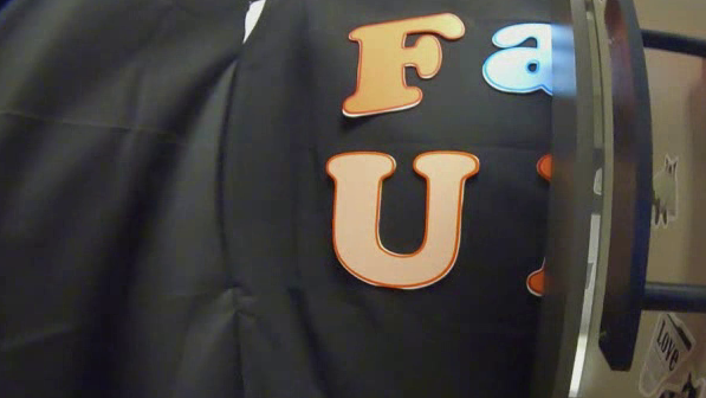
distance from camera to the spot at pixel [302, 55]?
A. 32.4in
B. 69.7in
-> A. 32.4in
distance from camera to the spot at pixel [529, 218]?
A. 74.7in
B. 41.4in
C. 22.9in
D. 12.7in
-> C. 22.9in
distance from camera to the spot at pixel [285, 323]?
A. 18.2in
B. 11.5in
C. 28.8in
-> C. 28.8in
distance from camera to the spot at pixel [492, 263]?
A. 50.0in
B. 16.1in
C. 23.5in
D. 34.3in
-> C. 23.5in
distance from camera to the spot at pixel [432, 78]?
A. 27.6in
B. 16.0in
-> A. 27.6in
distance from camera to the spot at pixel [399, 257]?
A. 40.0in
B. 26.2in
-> B. 26.2in
